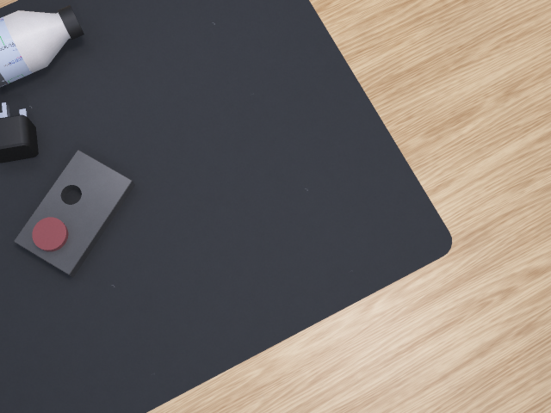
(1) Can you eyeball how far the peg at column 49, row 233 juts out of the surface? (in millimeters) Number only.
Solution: 7
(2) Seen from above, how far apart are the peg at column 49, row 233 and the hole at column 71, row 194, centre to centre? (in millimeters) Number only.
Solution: 41
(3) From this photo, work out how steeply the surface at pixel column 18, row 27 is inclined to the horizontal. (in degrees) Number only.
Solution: 4
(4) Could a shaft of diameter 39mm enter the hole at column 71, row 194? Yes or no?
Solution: no
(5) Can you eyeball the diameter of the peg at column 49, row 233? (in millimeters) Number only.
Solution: 31
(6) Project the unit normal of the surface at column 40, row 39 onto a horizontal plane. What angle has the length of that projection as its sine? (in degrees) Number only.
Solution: 48
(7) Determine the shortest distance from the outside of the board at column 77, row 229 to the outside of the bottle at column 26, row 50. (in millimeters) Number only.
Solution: 90
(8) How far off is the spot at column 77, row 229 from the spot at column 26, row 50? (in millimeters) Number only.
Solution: 173
